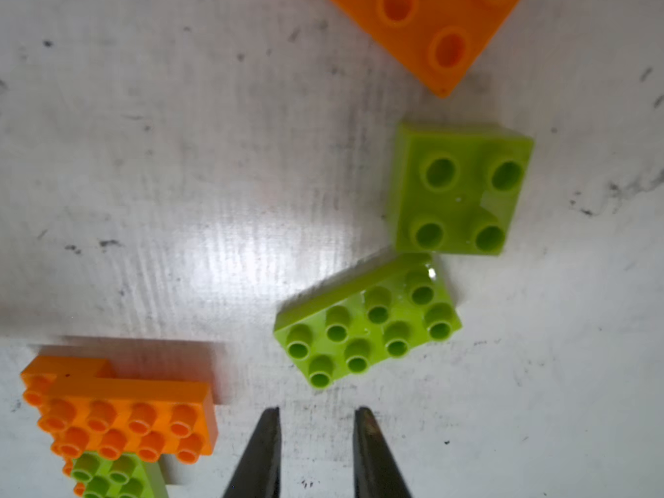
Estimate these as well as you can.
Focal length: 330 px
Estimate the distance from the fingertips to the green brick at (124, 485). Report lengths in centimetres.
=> About 11.9 cm from the green brick at (124, 485).
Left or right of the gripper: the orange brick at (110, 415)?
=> Left, as far as I can tell.
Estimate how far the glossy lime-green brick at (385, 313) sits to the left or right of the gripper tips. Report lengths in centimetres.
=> 2.7 cm to the right or so.
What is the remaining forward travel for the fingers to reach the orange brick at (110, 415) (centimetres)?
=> 2.7 cm more.
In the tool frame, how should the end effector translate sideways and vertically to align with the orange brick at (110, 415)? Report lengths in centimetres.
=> Move 8.1 cm to the left and 2.8 cm down.
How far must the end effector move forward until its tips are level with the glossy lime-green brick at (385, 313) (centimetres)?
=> About 3.7 cm along the axis.
